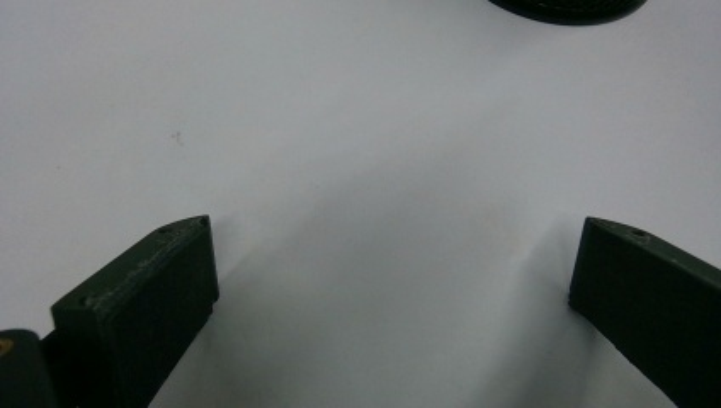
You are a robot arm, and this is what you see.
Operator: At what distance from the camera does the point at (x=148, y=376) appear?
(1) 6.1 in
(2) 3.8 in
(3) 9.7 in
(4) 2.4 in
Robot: 4
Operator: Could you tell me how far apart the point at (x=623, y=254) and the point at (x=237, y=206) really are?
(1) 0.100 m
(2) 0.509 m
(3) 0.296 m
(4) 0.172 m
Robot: 1
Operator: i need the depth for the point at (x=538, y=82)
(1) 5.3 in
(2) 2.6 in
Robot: 1
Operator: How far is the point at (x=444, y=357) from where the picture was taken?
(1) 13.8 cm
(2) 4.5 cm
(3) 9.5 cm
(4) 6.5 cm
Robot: 3
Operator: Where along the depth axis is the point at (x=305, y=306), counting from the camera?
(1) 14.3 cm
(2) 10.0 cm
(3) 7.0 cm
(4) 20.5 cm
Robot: 2
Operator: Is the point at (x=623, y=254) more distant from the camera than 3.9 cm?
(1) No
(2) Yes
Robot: 2
